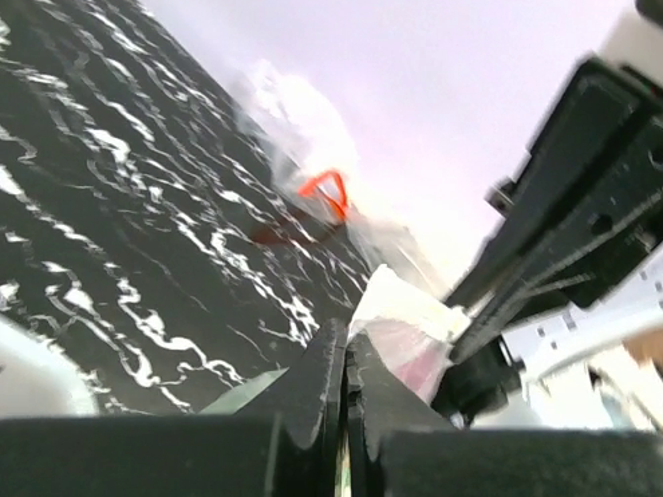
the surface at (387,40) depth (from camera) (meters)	0.72
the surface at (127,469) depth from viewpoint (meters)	0.03
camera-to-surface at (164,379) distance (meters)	0.41
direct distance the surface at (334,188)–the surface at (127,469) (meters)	0.66
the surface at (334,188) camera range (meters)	0.69
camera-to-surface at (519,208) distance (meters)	0.22
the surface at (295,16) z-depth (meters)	0.74
